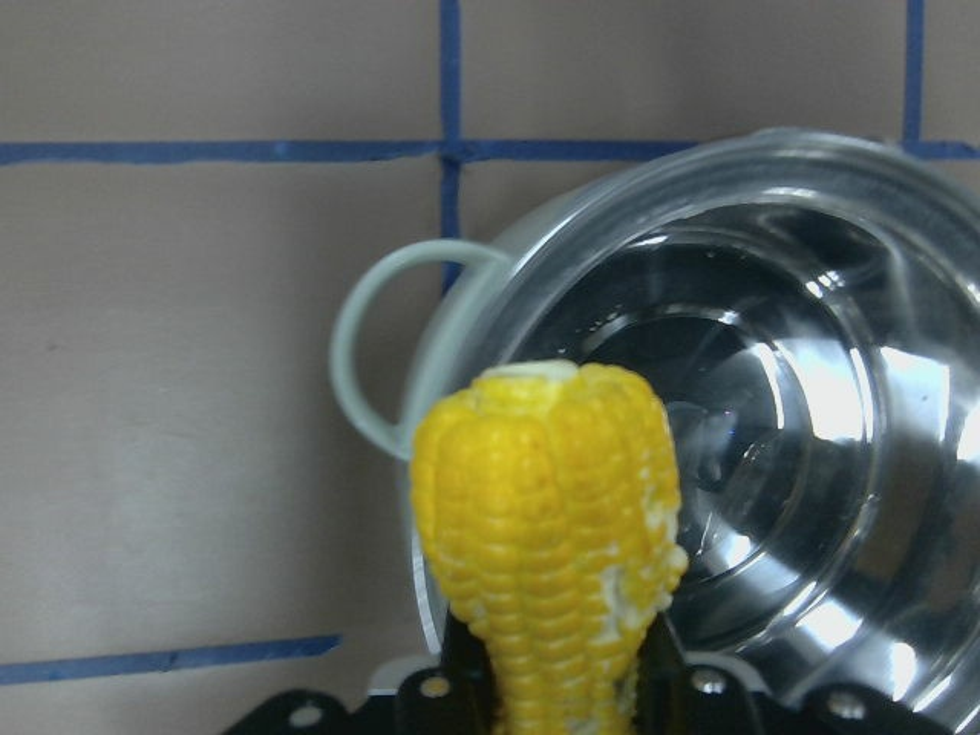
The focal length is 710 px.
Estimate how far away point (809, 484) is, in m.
0.331
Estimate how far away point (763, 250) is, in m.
0.284
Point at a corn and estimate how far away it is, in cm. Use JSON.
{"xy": [545, 498], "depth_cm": 12.1}
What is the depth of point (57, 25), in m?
0.303
